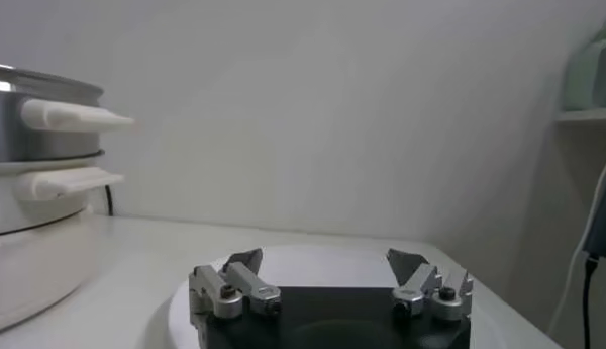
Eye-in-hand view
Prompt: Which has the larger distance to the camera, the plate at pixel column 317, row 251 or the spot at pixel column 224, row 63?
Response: spot at pixel column 224, row 63

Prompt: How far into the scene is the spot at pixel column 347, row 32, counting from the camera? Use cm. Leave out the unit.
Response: 63.5

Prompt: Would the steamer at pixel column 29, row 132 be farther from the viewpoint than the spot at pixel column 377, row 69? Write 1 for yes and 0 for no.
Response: 0

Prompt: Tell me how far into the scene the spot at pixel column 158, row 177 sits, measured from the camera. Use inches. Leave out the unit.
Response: 26.3

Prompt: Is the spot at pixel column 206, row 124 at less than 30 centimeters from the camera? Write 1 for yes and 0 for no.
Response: 0

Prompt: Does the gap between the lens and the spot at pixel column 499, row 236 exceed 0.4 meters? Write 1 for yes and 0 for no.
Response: 1

